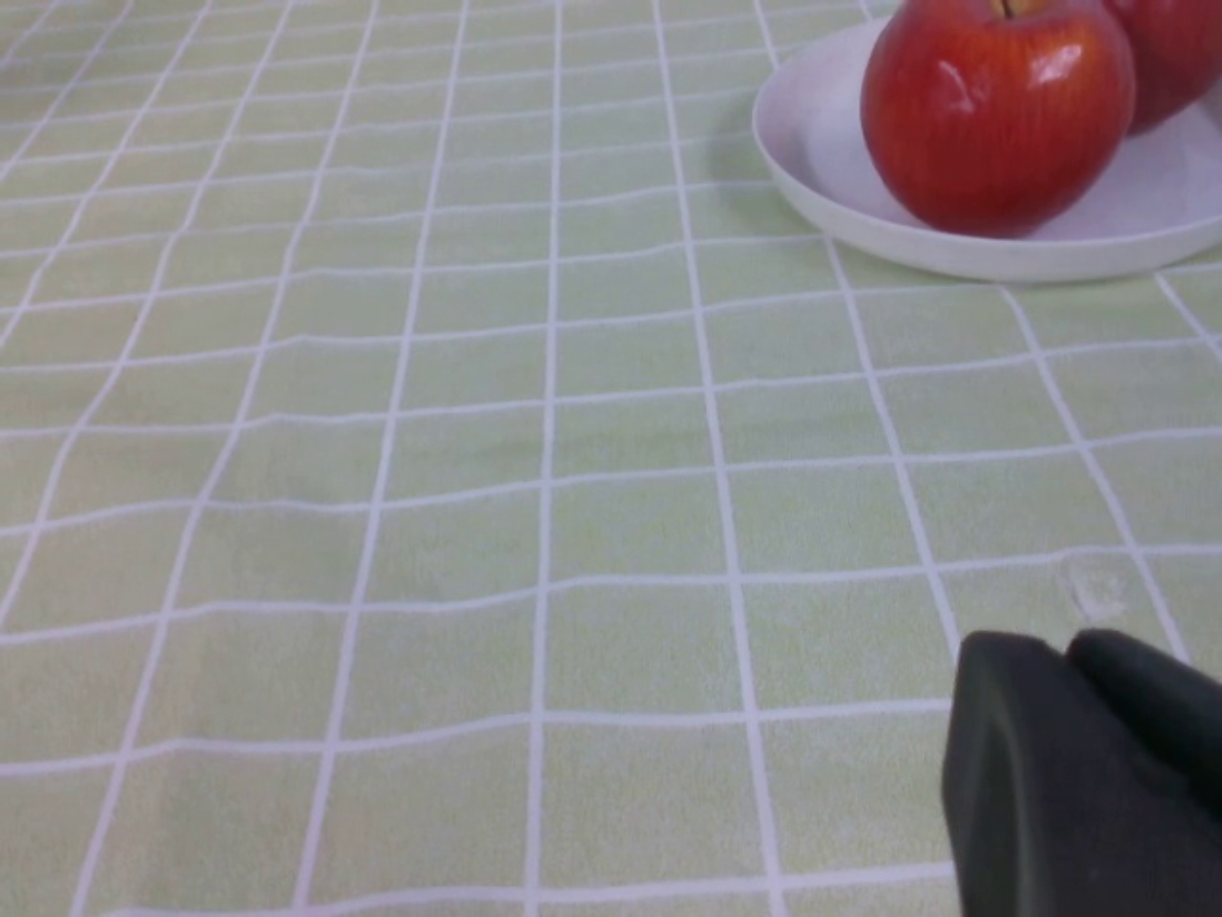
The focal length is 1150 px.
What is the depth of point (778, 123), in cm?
42.6
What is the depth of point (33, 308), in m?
0.403
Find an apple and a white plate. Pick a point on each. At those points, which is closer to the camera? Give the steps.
Apple: at (999, 104), depth ~ 33.2 cm
White plate: at (1152, 211), depth ~ 37.7 cm
Compare the depths: 33.2 < 37.7
Answer: apple
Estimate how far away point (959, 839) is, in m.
0.109
